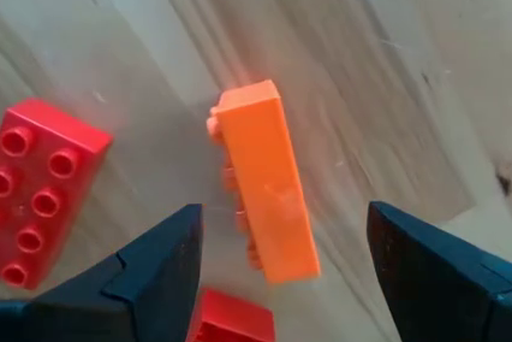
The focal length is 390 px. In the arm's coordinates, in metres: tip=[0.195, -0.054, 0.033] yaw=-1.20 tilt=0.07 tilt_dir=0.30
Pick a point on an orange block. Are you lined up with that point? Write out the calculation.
Orange block: pixel (267, 180)
Spot straight below the gripper: (284, 190)
Gap right in the image ≈ -0.006 m
Gap up in the image ≈ 0.004 m
Image right, in the arm's axes = (cos(yaw), sin(yaw)) = (cos(-1.20), sin(-1.20)) = (0.362, -0.932)
Image up, in the arm's axes = (-sin(yaw), cos(yaw)) = (0.932, 0.362)
Move = gap right · image right + gap up · image up = -0.006 · (0.362, -0.932) + 0.004 · (0.932, 0.362) = (0.002, 0.007) m
New position = tip + move = (0.195, -0.054) + (0.002, 0.007) = (0.197, -0.047) m
Length of the move = √(0.002² + 0.007²) = 0.007 m
Lined up (within 0.02 m)? 0.007 < 0.02, so yes
